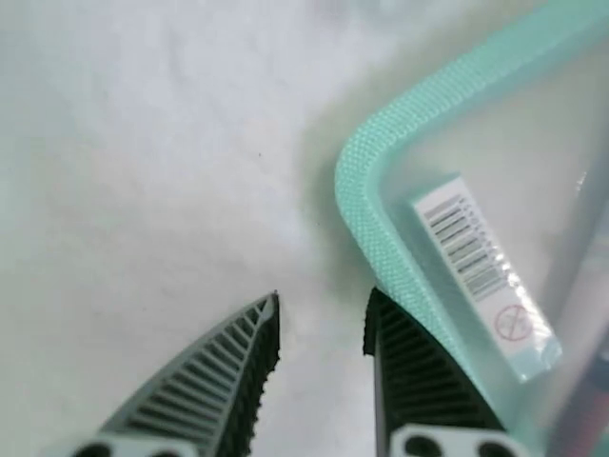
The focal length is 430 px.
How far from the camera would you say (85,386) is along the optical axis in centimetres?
15.8

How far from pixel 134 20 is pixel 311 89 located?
5.5cm

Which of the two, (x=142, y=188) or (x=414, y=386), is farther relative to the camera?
(x=142, y=188)

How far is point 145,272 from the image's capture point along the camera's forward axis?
0.146 metres

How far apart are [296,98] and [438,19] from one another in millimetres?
47

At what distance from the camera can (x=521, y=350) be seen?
0.146 meters

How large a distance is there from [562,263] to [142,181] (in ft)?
0.470

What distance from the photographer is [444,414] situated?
85mm

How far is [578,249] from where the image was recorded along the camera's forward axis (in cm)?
14.8

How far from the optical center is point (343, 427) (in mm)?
162

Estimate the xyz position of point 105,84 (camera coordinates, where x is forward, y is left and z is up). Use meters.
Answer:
(0.129, 0.056, 0.041)

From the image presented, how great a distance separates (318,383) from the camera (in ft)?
0.517

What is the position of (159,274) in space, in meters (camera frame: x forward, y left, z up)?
(0.146, 0.046, -0.017)

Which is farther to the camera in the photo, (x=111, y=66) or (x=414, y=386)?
(x=111, y=66)

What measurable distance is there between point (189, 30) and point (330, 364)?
4.67 inches

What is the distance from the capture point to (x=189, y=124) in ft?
0.439

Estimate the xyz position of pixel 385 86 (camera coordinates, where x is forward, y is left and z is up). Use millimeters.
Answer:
(133, -28, 42)

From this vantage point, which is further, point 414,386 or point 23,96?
point 23,96

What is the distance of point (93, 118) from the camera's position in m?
0.131

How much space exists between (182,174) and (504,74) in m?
0.102

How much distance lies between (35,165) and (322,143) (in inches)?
3.53
